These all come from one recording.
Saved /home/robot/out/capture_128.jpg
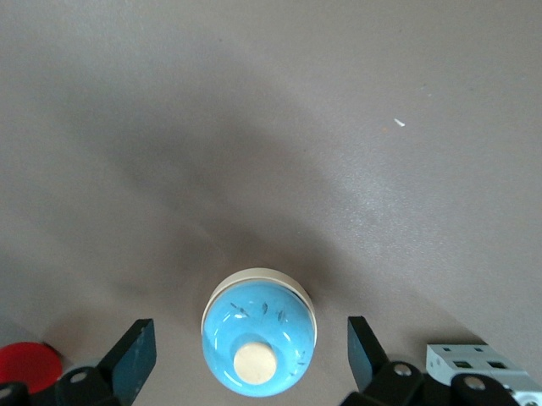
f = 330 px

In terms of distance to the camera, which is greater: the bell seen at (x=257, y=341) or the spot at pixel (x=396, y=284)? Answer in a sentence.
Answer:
Depth comparison of the bell seen at (x=257, y=341) and the spot at pixel (x=396, y=284): the farther is the spot at pixel (x=396, y=284).
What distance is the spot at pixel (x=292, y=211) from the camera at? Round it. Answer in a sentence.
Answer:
As far as I can tell, the spot at pixel (x=292, y=211) is 7 inches from the camera.
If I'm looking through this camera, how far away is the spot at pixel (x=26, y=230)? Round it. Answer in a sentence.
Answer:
The distance between the camera and the spot at pixel (x=26, y=230) comes out to 7 inches.
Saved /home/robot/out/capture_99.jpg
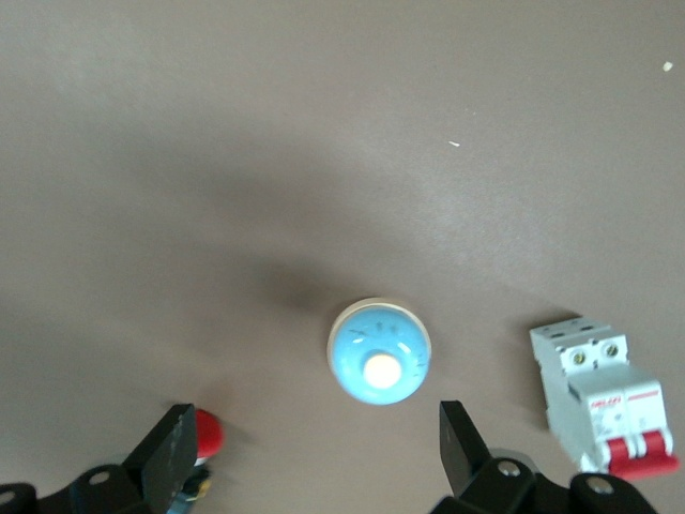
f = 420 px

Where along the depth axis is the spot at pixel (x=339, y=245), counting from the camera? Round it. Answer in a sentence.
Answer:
The distance from the camera to the spot at pixel (x=339, y=245) is 10 inches.
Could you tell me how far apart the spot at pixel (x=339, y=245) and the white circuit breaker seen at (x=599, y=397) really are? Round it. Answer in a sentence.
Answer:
The white circuit breaker seen at (x=599, y=397) lies at a distance from the spot at pixel (x=339, y=245) of about 6 inches.
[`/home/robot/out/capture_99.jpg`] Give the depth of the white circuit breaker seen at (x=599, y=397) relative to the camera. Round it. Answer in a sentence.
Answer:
The range from the camera to the white circuit breaker seen at (x=599, y=397) is 8 inches.
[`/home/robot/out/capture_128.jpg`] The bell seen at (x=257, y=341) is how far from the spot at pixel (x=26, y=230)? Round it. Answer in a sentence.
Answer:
The estimated distance from the bell seen at (x=257, y=341) to the spot at pixel (x=26, y=230) is 6 inches.
